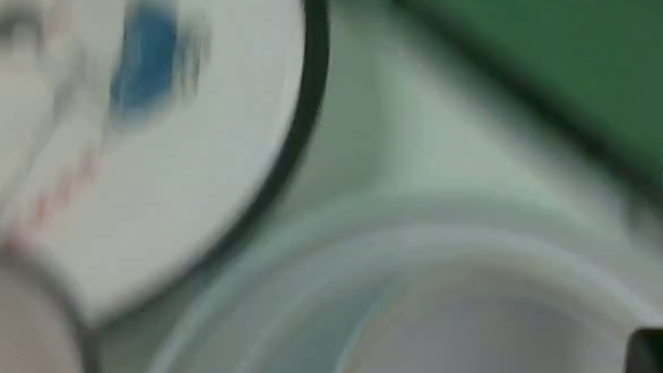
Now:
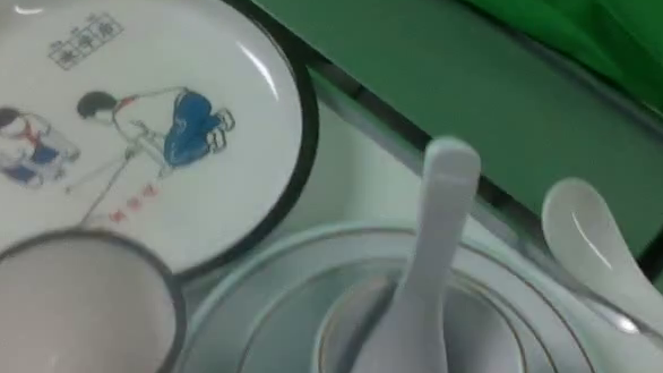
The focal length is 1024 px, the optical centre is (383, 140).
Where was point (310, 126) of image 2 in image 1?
[316, 45]
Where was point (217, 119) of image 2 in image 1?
[185, 42]
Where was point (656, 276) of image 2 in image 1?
out of view
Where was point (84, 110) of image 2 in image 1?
out of view
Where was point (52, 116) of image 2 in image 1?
out of view
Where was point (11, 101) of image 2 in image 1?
out of view
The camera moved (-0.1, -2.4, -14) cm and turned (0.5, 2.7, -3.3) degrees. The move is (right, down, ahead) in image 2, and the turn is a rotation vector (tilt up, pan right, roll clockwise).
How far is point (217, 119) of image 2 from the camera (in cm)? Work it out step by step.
In image 1: (185, 42)
Lens distortion: small
Without the rotation = (185, 42) rotated by (-0.5, -2.7, 3.3) degrees = (140, 37)
Disparity in y = 37 − 119 = -82 px
Pixels from centre = 37 − 140 = -103 px
Depth = (focal length × move down − pixels from centre × move ahead) ÷ disparity = (1024 × (-2.4) − (-103) × (-14)) ÷ (-82) = (-2457.6 − 1442) ÷ (-82) = -3899.6 ÷ (-82) = 47.6 cm
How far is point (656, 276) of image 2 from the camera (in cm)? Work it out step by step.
In image 1: out of view, so can't triangulate
Depth ≈ 47.1 cm
